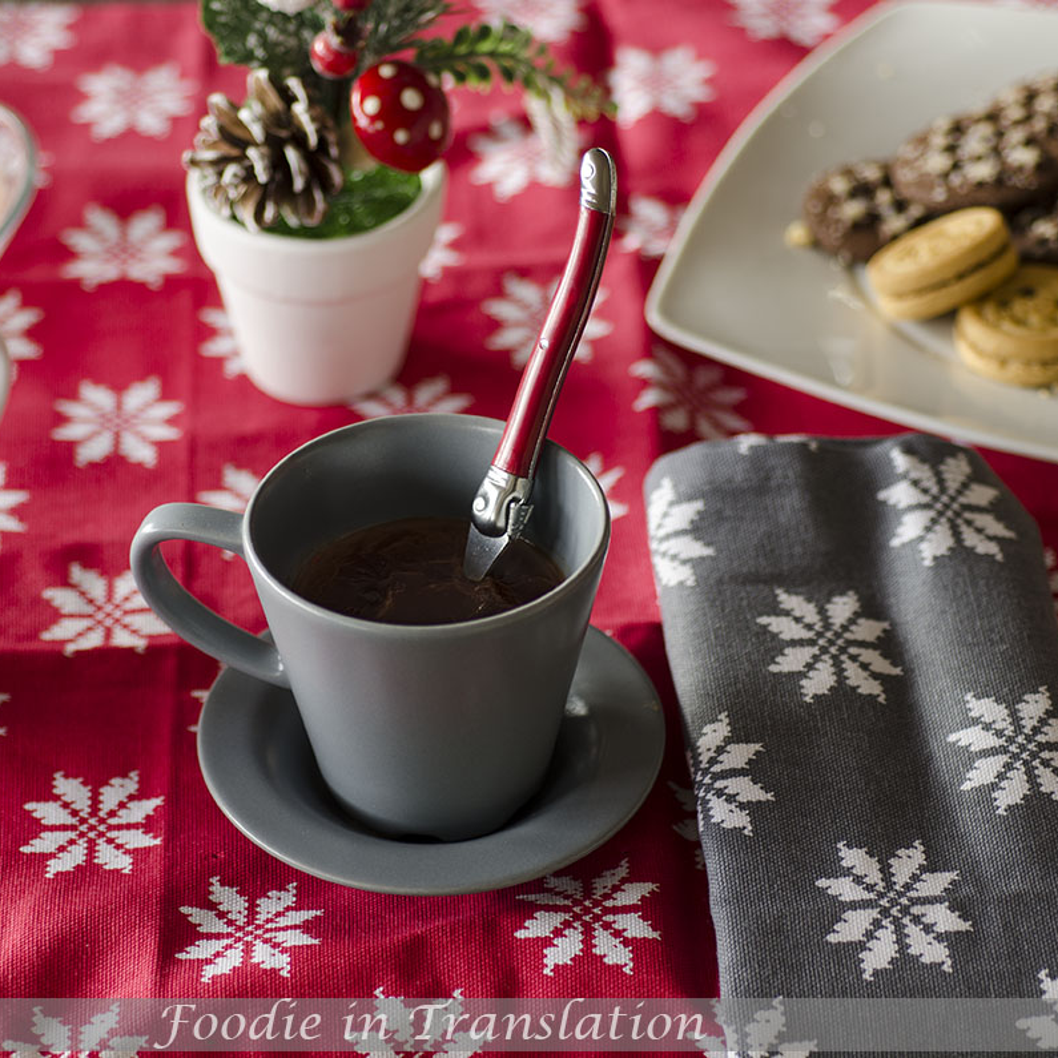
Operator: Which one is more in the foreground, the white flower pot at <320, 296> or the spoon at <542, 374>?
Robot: the spoon
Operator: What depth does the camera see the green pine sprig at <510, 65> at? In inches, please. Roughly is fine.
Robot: roughly 25 in
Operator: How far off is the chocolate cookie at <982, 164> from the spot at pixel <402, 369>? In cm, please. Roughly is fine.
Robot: roughly 20 cm
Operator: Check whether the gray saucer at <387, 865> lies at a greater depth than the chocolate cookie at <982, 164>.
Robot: no
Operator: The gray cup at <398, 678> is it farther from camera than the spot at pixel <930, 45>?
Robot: no
